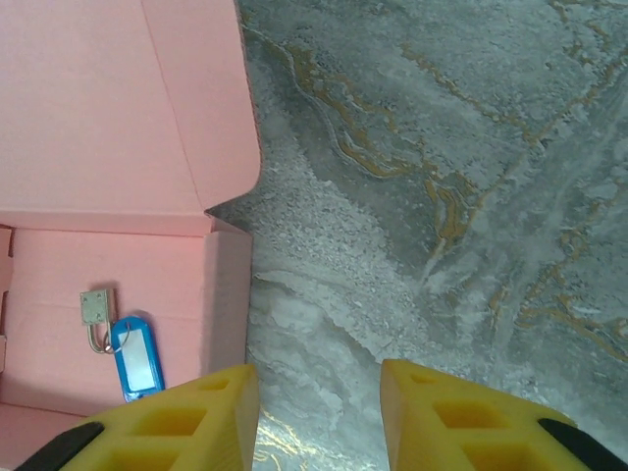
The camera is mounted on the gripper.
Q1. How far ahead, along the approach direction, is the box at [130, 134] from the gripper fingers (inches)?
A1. 2.8 inches

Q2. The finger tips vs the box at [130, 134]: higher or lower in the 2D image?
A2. lower

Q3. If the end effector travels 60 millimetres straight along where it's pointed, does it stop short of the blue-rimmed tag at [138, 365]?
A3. yes

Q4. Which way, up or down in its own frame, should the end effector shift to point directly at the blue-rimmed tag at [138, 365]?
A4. down

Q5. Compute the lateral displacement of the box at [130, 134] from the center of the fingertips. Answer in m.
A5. left by 0.068 metres

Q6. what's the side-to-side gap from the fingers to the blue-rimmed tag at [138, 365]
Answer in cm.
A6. left by 9.1 centimetres

